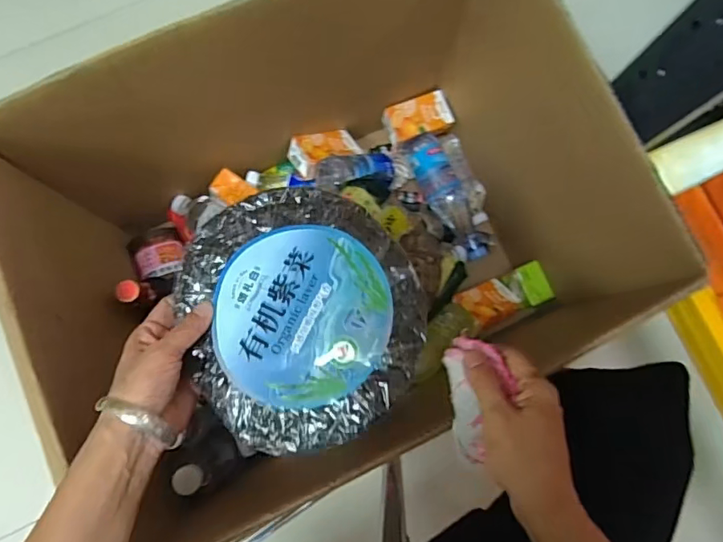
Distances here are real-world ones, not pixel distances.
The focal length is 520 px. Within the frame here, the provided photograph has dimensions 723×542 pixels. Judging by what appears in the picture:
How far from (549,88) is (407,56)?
34.0 cm

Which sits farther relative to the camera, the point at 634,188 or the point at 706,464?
the point at 706,464

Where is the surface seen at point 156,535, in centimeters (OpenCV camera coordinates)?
(-22.5, 29.1, 57.0)

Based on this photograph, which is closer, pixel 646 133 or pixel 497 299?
pixel 646 133

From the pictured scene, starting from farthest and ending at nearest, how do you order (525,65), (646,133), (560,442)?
(525,65)
(646,133)
(560,442)

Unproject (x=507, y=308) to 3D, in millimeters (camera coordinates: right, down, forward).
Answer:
(243, 62, 865)

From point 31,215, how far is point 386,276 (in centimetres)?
41.0

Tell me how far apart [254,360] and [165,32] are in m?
0.348

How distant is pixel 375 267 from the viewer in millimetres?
411

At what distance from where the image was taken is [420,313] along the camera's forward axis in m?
0.409

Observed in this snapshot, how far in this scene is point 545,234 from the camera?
782 mm

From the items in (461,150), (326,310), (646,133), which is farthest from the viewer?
(461,150)

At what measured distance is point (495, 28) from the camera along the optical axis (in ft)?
2.198

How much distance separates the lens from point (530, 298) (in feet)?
2.728

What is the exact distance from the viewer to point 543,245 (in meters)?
0.804

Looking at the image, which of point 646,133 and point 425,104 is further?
point 425,104

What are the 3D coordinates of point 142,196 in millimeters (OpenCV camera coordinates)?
(-373, -126, 885)

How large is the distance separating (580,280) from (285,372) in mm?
521

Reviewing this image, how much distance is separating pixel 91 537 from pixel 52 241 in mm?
370

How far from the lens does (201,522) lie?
601 mm

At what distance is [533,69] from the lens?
0.632 meters

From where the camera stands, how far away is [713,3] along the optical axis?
0.415 m

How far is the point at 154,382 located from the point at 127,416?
0.092ft
